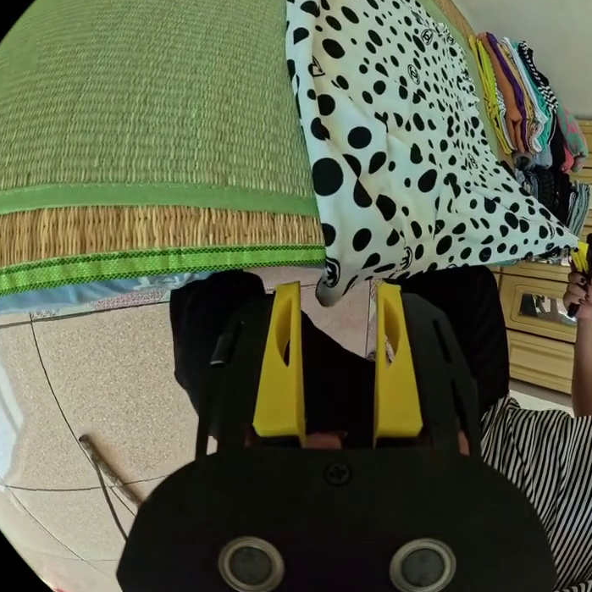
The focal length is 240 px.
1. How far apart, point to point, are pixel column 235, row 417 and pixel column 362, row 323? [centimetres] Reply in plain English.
Approximately 105.4cm.
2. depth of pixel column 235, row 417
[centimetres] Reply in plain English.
The depth is 6.8cm.
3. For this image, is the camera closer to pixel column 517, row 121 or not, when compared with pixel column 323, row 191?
no
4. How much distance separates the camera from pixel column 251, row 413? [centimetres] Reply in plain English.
Somewhere near 6.9cm.
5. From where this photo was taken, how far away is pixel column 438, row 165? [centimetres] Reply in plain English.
Close to 26.7cm.
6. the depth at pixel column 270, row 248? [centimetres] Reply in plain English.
16.7cm from the camera.
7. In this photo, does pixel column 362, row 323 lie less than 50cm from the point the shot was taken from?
no
